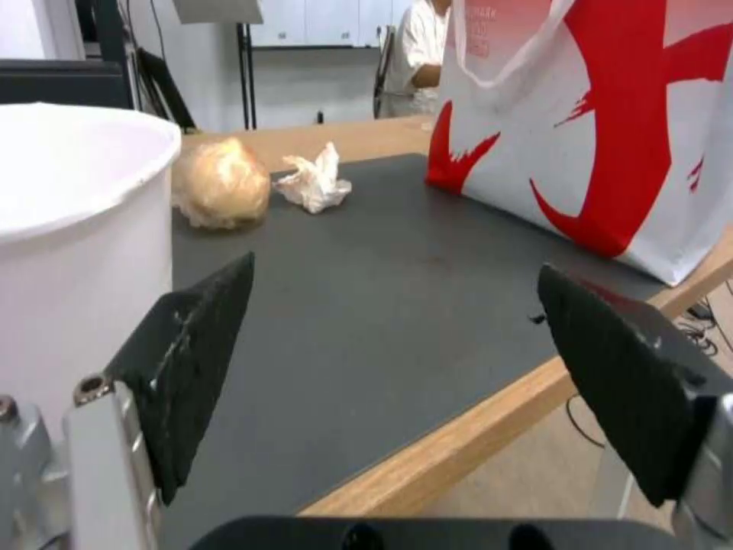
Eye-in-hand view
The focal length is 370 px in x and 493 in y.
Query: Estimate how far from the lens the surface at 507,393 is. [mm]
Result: Approximately 220 millimetres.
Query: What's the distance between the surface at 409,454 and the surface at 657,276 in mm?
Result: Around 287 millimetres.
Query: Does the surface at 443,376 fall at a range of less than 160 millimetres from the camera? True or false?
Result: false
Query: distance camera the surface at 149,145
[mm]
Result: Around 232 millimetres.
